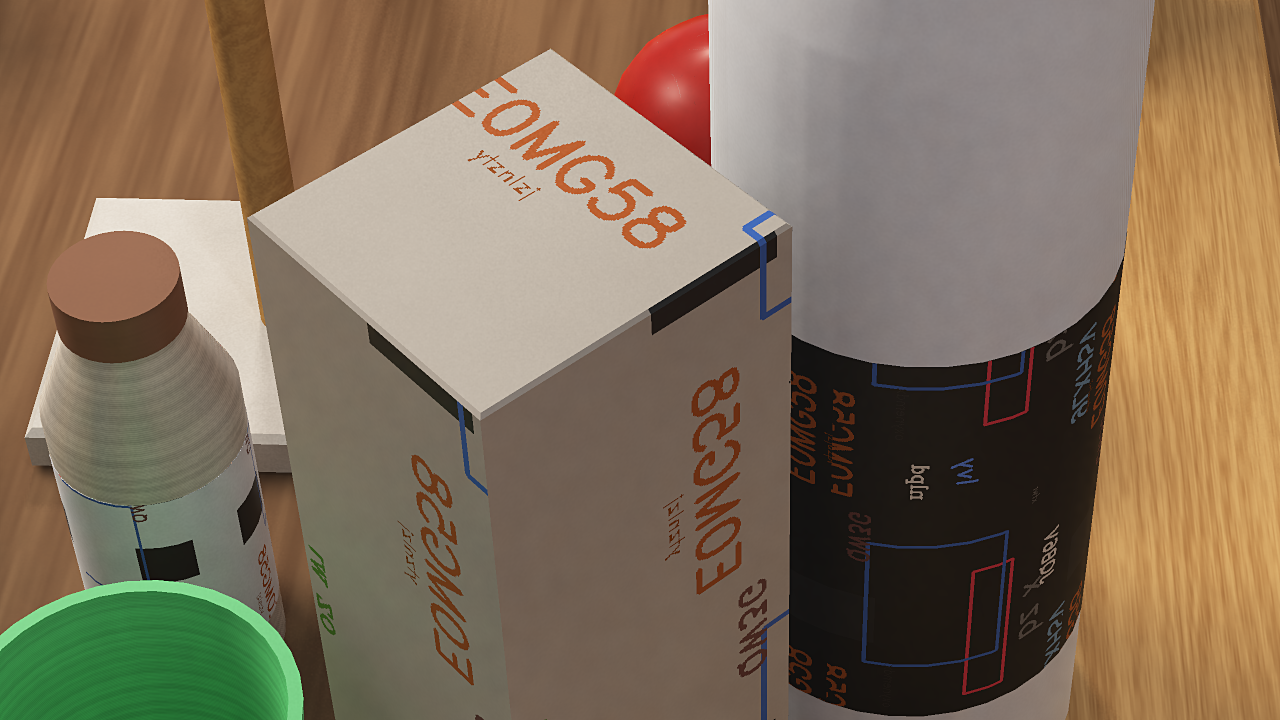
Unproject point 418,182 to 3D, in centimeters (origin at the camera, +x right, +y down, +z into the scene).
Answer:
(-4.1, -3.3, 52.9)

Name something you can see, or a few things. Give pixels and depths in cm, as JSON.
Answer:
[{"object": "bottle", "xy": [151, 430], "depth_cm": 65.2}]

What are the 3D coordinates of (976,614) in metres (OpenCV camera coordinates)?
(0.075, 0.057, 0.635)

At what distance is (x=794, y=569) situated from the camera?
25.00 inches

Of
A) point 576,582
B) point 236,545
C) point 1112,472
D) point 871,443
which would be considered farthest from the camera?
point 1112,472

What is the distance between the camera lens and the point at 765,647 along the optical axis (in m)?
0.60

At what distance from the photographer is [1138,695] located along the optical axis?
711mm

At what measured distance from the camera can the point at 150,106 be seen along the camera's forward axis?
0.88m

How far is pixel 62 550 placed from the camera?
0.76 m

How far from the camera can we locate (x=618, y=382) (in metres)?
0.51

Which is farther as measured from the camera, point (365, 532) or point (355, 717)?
point (355, 717)

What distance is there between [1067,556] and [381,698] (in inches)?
6.28

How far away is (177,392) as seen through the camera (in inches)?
25.67

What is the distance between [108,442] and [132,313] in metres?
0.04

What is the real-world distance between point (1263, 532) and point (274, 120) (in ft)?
0.92

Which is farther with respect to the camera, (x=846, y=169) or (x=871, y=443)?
(x=871, y=443)

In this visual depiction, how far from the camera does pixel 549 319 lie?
0.50 meters

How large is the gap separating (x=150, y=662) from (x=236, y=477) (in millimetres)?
74
